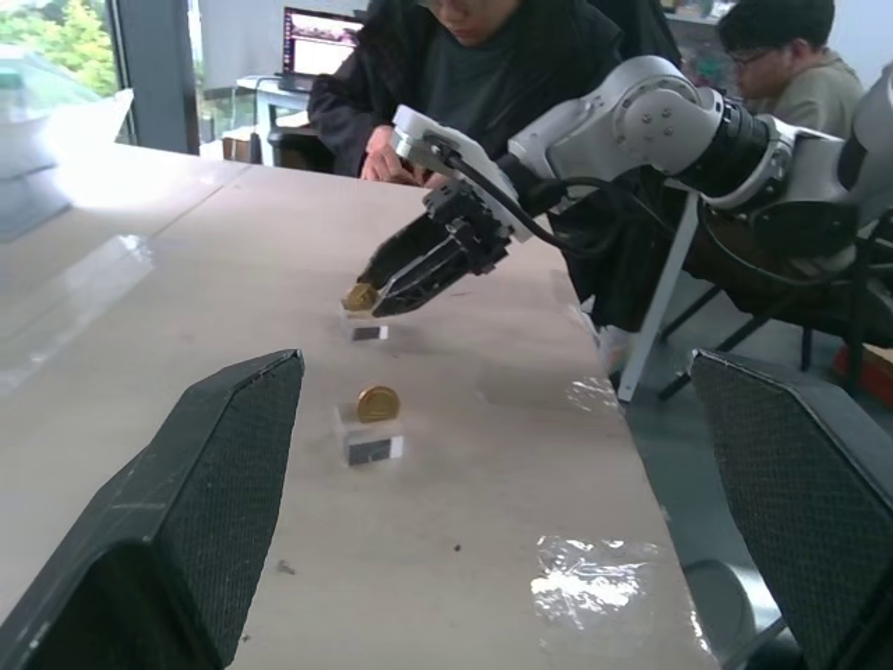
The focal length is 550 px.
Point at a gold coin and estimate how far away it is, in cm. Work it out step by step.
Pixel: (380, 401)
Edge pixels: (357, 405), (399, 405)
Apparent size = 399 - 357 = 42 px
Actual size: about 2.1 cm
Distance = focal length * actual size / apparent size = 550 * 2.1 / 42 = 27.5 cm
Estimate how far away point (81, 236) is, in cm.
46.4
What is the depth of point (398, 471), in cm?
26.8
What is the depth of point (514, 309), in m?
0.436
